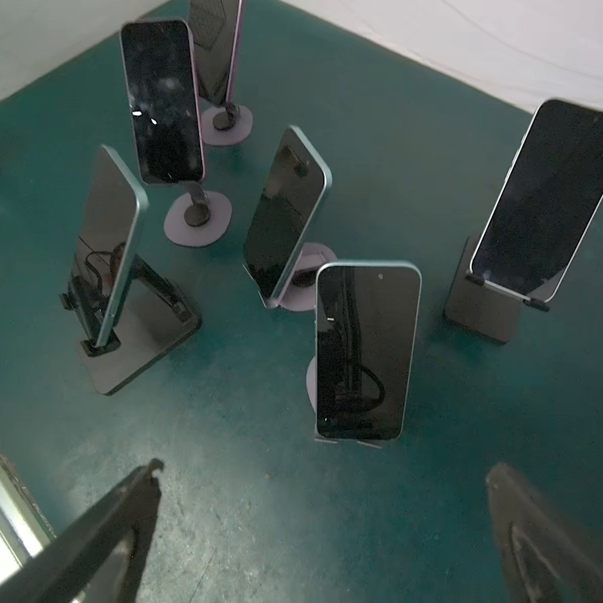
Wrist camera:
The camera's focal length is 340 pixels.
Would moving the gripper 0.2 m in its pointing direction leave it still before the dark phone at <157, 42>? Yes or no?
yes

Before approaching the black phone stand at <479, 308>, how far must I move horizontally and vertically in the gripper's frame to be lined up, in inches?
right: 6.6 in, down: 3.6 in

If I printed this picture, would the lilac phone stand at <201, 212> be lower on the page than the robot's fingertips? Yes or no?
no

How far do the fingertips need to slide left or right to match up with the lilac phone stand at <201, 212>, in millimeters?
left: 151 mm

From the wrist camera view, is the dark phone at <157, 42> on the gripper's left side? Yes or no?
yes

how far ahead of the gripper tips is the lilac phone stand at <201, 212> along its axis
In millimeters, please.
362 mm

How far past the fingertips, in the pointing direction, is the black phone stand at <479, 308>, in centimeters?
25.1 cm

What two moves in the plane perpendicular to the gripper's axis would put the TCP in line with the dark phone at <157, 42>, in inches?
left: 6.4 in, up: 5.6 in

